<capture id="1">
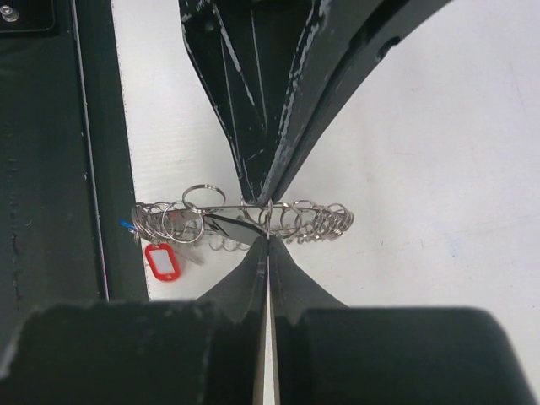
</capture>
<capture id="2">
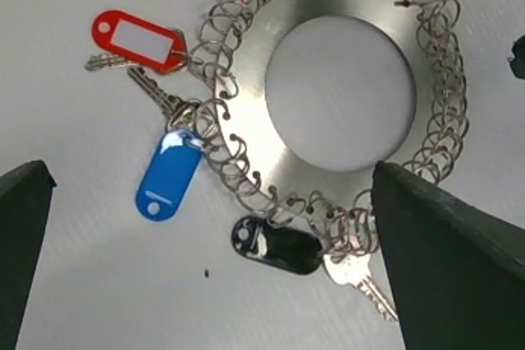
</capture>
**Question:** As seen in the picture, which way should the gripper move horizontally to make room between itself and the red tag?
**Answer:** Right

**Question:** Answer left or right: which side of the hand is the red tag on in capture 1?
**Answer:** Left

